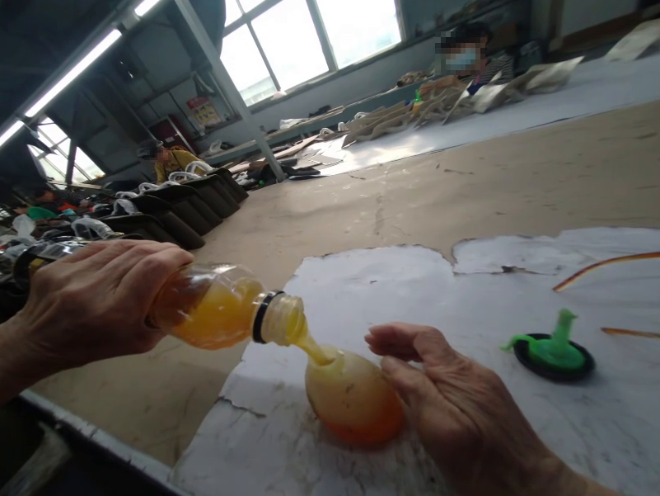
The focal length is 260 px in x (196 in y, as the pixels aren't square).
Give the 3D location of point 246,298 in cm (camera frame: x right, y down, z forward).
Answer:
(-4.9, 3.9, 15.1)

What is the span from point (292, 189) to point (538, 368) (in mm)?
781

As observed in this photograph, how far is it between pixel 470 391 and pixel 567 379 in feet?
0.358

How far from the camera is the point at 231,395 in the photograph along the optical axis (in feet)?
0.835

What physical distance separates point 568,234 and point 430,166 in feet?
1.356

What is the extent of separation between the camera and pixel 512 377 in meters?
0.235

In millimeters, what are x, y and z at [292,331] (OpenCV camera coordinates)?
(-24, 69, 164)

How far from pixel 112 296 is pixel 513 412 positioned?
227 millimetres

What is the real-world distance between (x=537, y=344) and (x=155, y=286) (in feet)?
0.898

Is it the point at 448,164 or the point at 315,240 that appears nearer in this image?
the point at 315,240

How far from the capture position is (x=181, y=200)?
676 mm

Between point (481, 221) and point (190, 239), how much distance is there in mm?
615

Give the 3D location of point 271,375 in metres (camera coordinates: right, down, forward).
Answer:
(-0.061, 0.173, 0.269)

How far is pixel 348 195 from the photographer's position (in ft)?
2.238

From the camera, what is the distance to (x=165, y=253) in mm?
147

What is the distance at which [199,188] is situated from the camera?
728 millimetres

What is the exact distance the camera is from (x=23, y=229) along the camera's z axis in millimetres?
1933

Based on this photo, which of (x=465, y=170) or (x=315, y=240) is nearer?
(x=315, y=240)

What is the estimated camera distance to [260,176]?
104.0cm

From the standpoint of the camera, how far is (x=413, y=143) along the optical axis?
1007 millimetres
